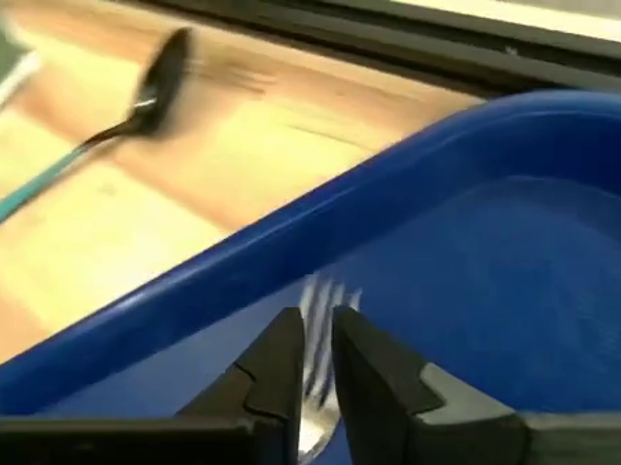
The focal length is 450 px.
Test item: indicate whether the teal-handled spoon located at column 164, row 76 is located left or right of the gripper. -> Left, that's it.
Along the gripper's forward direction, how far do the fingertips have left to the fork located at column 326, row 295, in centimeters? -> 5.9 centimeters in the pointing direction.
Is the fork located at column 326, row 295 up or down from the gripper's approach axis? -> In the gripper's frame, the vertical direction toward the fork located at column 326, row 295 is down.
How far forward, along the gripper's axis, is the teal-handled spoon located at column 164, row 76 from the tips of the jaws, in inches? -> 5.6 inches along the approach axis.
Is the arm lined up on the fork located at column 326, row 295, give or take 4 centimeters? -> yes
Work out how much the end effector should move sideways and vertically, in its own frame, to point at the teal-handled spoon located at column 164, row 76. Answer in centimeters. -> You'd move 6.8 centimeters to the left and 5.8 centimeters up.
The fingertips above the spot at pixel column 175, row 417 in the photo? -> Yes.
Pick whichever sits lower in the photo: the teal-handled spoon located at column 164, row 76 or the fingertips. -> In the photo, the fingertips appear lower than the teal-handled spoon located at column 164, row 76.
